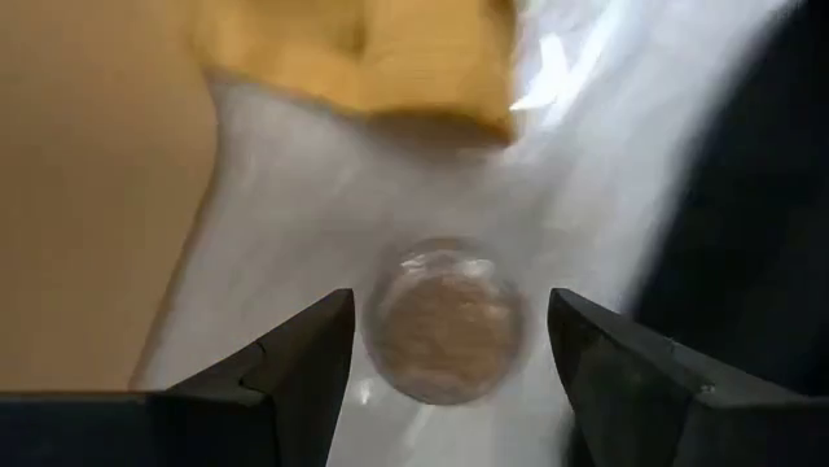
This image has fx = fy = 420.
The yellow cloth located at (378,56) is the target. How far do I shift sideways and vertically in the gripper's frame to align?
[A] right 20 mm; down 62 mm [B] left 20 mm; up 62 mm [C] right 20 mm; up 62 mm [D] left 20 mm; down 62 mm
[B]
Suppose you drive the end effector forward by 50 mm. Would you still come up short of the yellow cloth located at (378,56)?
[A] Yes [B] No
[B]
